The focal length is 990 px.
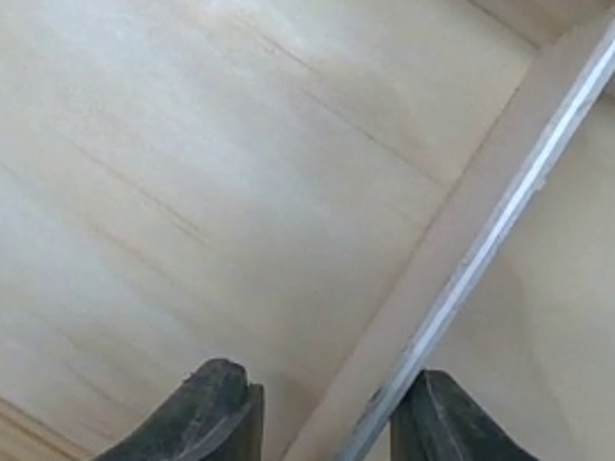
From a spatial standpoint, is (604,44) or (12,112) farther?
(12,112)

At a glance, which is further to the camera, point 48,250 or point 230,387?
point 48,250

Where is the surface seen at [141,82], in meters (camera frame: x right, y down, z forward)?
(-0.029, -0.026, 0.178)

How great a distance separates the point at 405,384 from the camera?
5.25 inches

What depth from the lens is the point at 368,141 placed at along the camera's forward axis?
17.9cm

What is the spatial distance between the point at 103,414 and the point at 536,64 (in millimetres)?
99

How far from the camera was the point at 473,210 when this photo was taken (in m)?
0.152

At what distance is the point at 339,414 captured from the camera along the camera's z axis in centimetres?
15.2

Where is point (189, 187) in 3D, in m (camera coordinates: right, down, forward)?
(-0.021, -0.008, 0.178)

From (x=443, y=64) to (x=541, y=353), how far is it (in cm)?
5.5

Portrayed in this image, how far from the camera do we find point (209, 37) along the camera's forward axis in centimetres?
17.8

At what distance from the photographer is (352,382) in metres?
0.158

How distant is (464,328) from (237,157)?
5.1 centimetres

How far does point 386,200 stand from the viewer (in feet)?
0.586

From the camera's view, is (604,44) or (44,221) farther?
(44,221)

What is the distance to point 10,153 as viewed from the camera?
178 millimetres

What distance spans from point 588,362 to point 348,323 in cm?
4.5

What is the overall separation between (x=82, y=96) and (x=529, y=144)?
8.2cm

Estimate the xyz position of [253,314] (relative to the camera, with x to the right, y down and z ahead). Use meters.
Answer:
(-0.010, 0.015, 0.179)

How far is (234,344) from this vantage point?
7.04 inches

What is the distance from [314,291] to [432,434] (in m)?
0.072
